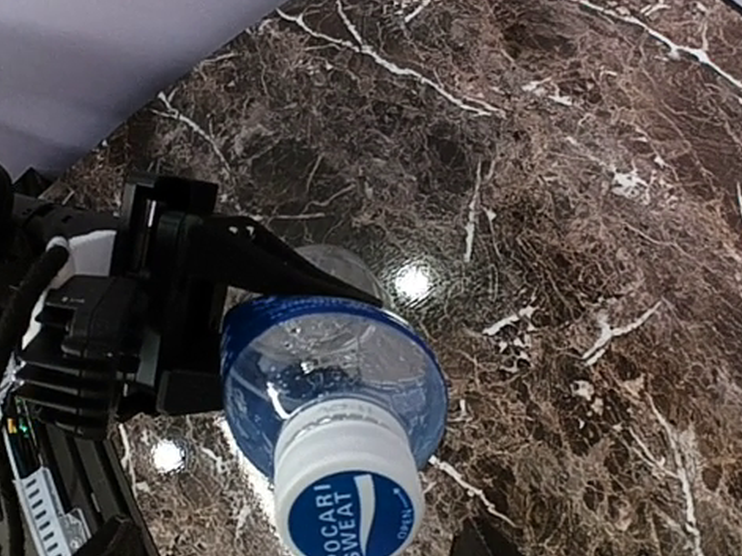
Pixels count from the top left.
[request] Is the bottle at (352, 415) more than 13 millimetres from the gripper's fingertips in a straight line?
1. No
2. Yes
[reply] 2.
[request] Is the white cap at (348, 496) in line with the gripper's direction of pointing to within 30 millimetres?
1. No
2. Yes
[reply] 2.
